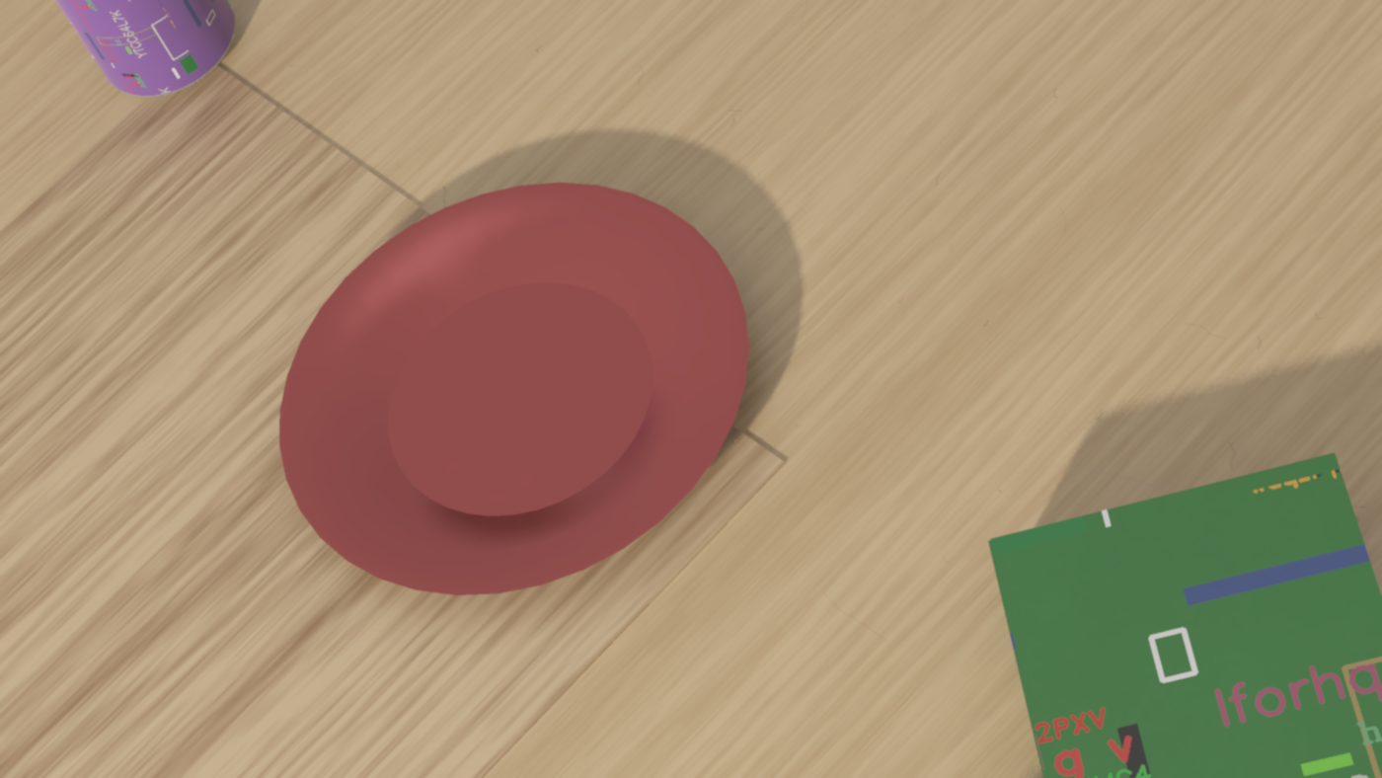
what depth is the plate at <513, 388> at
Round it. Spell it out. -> one hundred thirteen centimetres
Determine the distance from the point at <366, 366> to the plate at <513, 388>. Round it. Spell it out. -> six centimetres
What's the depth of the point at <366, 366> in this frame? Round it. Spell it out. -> one hundred fifteen centimetres
